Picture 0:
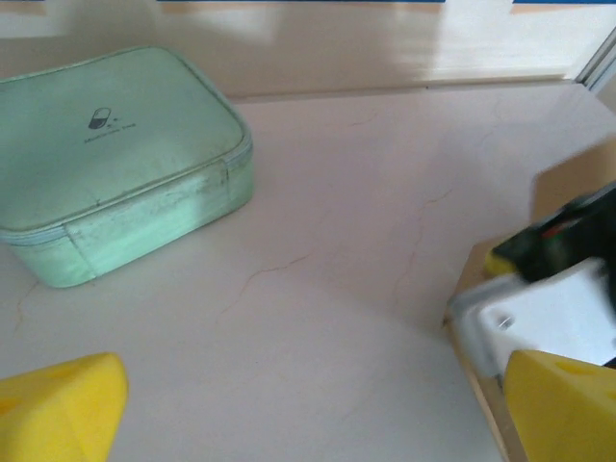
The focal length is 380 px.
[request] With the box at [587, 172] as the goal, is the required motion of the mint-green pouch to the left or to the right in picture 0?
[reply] right
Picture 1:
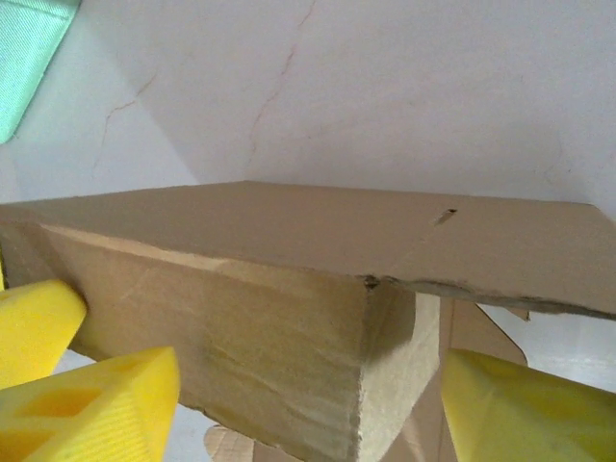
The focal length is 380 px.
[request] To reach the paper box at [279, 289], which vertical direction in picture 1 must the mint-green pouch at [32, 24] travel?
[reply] down
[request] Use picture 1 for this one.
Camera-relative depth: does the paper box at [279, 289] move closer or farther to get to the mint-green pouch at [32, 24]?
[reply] farther
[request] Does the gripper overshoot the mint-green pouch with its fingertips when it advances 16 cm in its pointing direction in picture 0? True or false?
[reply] false
